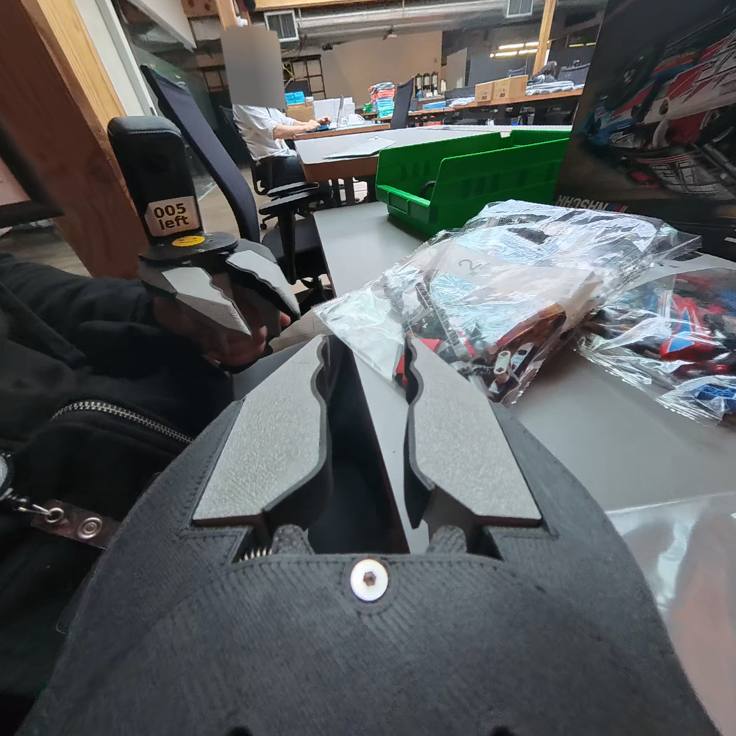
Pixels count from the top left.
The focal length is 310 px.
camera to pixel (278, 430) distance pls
8.3 cm
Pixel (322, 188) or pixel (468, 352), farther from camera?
Pixel (322, 188)
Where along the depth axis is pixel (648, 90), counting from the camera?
32.6 cm
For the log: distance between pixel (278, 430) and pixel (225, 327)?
12.8 cm
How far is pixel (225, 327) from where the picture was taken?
18.7 cm
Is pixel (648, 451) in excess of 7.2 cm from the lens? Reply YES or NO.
YES
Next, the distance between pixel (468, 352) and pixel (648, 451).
10.9 cm
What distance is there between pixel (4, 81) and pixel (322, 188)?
69.1 cm
